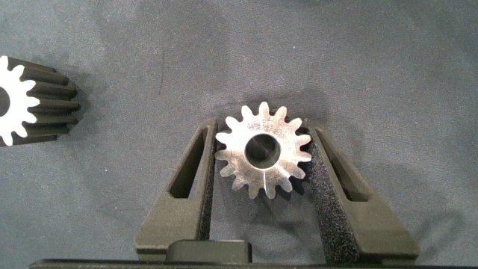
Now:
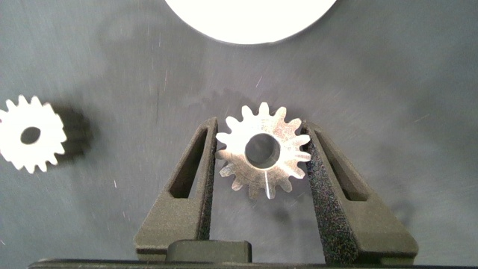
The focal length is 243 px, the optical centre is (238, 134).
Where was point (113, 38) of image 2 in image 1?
out of view
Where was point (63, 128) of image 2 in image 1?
[35, 91]
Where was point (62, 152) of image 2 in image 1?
[33, 120]
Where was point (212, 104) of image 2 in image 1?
[233, 71]
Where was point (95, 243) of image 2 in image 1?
[80, 239]
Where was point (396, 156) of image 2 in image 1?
[473, 151]
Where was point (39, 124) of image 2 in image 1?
[3, 83]
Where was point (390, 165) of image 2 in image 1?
[465, 163]
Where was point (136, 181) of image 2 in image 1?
[132, 165]
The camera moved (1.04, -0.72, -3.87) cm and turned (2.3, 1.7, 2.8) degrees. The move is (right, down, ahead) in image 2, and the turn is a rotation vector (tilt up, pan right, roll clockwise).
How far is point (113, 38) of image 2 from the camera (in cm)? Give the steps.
Match in image 1: out of view, so can't triangulate
Estimated depth ~ 16.6 cm
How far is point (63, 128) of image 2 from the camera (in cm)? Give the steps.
Match in image 1: (35, 91)
Lens distortion: small
With the camera's turn undone = (35, 91) rotated by (-2.3, -1.7, -2.8) degrees = (22, 110)
Parallax in x = 22 - 63 = -41 px
Pixels from centre = 22 - 238 = -216 px
Depth = (focal length * move right - pixels from centre * move ahead) / parallax = (243 * 1.04 - (-216) * (-3.87)) / (-41) = (252.72 - 835.92) / (-41) = -583.2 / (-41) = 14.2 cm
